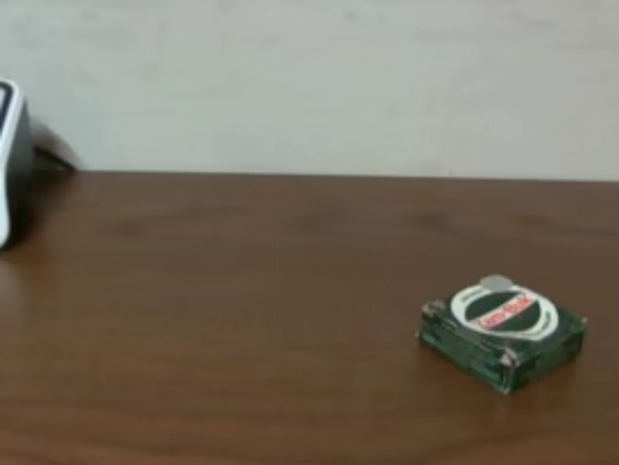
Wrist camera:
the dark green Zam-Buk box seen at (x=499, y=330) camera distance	38.4 centimeters
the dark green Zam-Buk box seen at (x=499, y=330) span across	7.1 centimeters
